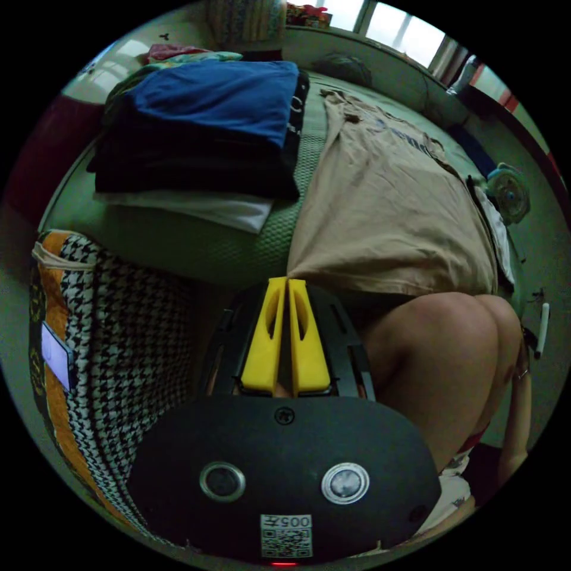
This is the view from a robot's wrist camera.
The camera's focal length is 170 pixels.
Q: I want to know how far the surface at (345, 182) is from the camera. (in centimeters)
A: roughly 27 cm
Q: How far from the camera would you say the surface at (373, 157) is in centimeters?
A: roughly 29 cm
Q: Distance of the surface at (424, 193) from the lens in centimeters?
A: roughly 30 cm
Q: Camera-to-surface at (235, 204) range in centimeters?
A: roughly 24 cm
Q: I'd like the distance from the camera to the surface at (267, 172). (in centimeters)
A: roughly 23 cm
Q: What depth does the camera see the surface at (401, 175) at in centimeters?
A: roughly 30 cm
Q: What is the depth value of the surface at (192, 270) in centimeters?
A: roughly 29 cm
